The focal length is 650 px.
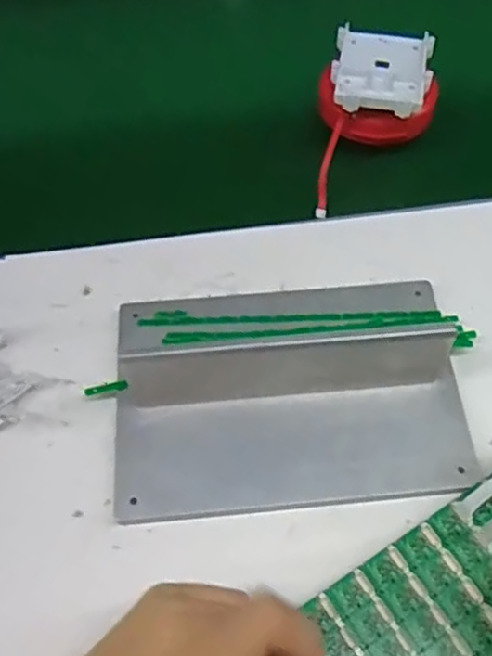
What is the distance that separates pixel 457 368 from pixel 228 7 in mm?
630

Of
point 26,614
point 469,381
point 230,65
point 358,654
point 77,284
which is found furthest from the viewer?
point 230,65

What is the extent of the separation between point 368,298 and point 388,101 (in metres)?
0.146

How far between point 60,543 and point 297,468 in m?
0.132

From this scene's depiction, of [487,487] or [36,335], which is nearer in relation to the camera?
[487,487]

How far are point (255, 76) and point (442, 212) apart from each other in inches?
20.41

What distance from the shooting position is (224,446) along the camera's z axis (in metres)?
0.357

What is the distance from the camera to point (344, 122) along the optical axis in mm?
474

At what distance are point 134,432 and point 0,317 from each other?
0.391 feet

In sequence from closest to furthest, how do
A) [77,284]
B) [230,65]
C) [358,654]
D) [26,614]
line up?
1. [358,654]
2. [26,614]
3. [77,284]
4. [230,65]

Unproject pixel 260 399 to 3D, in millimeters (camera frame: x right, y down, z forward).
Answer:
(8, 41, 370)

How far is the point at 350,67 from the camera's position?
473 mm

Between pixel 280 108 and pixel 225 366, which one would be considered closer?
pixel 225 366

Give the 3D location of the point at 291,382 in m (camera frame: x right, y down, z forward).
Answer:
(0.025, 0.031, 0.362)

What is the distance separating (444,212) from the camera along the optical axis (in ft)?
1.434

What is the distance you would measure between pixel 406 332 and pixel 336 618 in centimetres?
14.6

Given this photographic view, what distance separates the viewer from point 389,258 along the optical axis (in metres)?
0.429

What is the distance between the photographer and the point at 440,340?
13.38 inches

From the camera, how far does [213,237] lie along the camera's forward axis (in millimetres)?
439

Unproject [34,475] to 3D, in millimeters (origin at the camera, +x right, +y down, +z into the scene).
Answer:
(-114, 80, 351)

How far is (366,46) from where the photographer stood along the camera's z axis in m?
0.493

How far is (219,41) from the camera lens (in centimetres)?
86.8

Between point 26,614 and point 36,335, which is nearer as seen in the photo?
point 26,614
